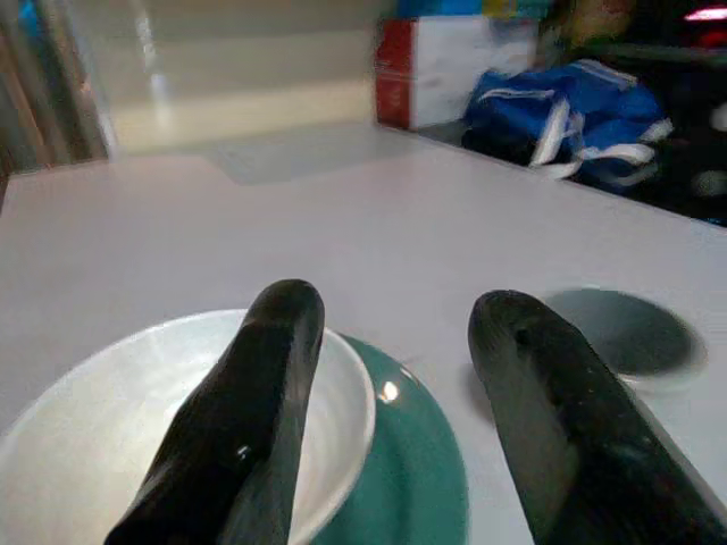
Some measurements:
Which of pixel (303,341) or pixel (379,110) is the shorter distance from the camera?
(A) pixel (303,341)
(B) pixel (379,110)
A
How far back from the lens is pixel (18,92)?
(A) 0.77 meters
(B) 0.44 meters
A
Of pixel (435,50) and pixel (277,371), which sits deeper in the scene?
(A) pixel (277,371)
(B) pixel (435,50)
B
